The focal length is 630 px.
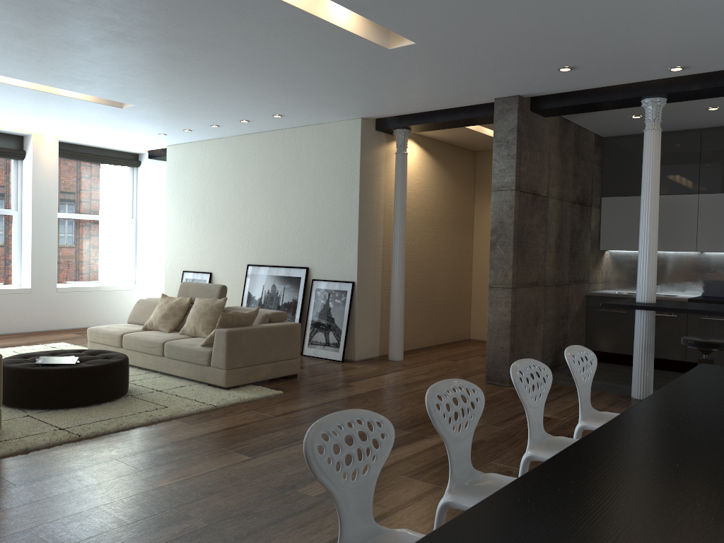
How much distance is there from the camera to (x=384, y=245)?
8152mm

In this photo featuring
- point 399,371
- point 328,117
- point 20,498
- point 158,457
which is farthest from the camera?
point 328,117

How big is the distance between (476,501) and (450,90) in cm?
481

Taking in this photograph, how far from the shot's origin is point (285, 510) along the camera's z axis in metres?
3.27

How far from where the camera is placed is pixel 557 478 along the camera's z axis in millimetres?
1765

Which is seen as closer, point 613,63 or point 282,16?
point 282,16

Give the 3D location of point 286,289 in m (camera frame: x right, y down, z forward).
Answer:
(-1.01, 0.24, 8.38)

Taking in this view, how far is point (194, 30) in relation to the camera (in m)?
4.73

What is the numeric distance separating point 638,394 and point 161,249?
8.30 m

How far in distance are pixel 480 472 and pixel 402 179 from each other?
18.3ft

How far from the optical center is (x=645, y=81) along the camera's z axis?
591 centimetres

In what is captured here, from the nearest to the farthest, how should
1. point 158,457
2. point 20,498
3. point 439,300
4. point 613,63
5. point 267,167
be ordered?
1. point 20,498
2. point 158,457
3. point 613,63
4. point 267,167
5. point 439,300

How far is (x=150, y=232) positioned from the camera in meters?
11.1

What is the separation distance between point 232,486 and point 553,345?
4870 millimetres

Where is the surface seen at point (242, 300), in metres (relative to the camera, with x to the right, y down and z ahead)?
(-1.69, 0.42, 8.88)

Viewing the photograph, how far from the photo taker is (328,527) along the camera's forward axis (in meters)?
3.07

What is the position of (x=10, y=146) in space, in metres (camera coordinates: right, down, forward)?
(-5.32, -1.90, 9.48)

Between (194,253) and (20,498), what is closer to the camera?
(20,498)

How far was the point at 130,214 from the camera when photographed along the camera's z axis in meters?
11.2

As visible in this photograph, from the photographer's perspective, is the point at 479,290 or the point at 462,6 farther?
the point at 479,290

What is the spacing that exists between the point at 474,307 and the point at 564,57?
538cm

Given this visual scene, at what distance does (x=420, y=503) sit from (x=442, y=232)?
622 cm

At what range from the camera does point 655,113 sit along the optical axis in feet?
19.7
